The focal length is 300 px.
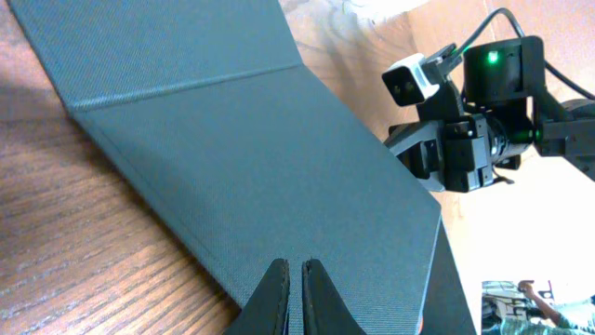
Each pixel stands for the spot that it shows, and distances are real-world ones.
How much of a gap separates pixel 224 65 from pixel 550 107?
297mm

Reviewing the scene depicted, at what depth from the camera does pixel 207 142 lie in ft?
0.53

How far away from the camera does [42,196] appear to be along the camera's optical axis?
11.1cm

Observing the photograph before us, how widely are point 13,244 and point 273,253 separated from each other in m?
0.10

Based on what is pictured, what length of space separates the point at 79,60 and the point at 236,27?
11.3 cm

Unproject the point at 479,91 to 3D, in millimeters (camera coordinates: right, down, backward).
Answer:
(182, -77, -304)

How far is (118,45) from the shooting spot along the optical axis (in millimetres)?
145

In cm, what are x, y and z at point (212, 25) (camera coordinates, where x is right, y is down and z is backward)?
(-5.7, -9.3, -19.7)

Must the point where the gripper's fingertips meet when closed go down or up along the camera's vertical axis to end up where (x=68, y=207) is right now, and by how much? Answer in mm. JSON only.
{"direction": "up", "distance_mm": 18}

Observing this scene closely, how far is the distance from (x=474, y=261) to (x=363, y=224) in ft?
2.71

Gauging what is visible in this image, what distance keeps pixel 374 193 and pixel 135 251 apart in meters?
0.16

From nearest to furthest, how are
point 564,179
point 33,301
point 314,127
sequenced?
point 33,301, point 314,127, point 564,179

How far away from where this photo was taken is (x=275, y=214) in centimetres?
15.8

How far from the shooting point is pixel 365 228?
193mm

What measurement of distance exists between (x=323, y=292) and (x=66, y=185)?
0.11m

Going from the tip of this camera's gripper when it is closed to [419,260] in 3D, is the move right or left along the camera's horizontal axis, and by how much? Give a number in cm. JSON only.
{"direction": "right", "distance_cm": 8.3}

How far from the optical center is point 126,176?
0.413ft

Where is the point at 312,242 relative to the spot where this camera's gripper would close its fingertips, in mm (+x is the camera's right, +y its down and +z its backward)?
(8, 6, -66)

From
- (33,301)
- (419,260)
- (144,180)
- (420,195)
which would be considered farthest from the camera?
(420,195)

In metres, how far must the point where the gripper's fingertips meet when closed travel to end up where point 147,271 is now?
0.08

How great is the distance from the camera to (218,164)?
158 millimetres

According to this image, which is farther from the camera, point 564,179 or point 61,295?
point 564,179

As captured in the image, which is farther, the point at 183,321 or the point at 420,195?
the point at 420,195

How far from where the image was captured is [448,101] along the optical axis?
0.922 feet

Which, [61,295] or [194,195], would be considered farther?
[194,195]

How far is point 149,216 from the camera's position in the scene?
140 millimetres

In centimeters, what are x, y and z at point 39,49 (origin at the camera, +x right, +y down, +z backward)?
(-10.3, -4.7, -11.8)
